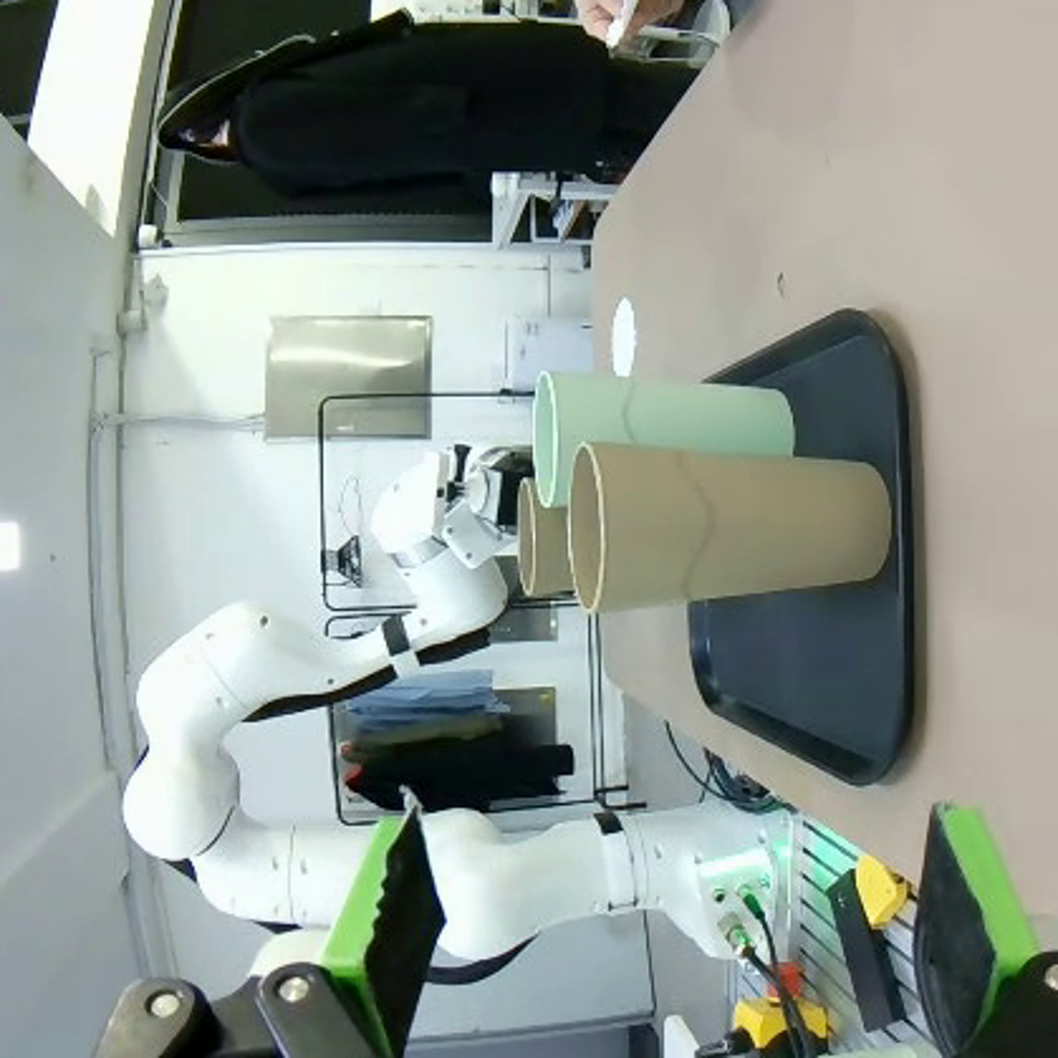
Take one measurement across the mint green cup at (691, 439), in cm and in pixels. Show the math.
Real size: about 16.9 cm
Edges: (534, 439), (794, 439)
Apparent size = 794 - 534 = 260 px
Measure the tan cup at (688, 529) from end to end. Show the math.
Real size: about 17.1 cm
Edges: (569, 529), (890, 529)
Apparent size = 890 - 569 = 321 px
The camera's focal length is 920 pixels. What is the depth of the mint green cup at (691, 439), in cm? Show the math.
Depth = focal length * real size / apparent size = 920 * 16.9 / 260 = 59.8 cm
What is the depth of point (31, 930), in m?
2.53
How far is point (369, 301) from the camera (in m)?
4.15
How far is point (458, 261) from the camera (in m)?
4.28
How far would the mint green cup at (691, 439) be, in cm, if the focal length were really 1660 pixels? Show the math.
Depth = focal length * real size / apparent size = 1660 * 16.9 / 260 = 107.9 cm
